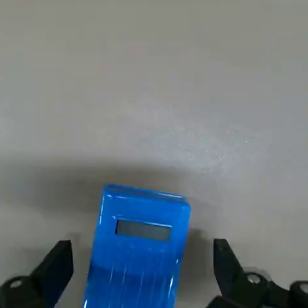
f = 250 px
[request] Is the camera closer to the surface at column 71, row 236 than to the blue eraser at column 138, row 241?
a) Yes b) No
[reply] b
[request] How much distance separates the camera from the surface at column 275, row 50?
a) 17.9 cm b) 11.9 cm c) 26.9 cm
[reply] a
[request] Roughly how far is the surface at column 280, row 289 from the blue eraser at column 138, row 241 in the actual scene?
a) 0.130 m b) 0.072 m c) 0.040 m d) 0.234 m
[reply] b
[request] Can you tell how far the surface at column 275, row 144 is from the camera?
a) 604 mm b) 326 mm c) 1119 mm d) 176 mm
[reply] d
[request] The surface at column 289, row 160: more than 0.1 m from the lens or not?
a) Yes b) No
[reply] a
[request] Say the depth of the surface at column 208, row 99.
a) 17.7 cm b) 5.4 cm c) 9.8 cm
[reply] a
